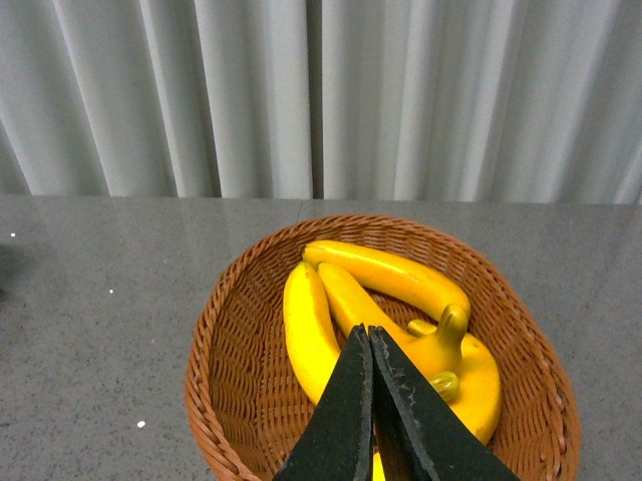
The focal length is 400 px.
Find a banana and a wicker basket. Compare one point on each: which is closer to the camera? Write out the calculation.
Banana: at (386, 273), depth ~ 39.8 cm
Wicker basket: at (251, 410), depth ~ 29.5 cm
Comparison: 29.5 < 39.8
Answer: wicker basket
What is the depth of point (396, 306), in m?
0.407
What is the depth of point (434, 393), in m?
0.073
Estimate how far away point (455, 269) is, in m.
0.400
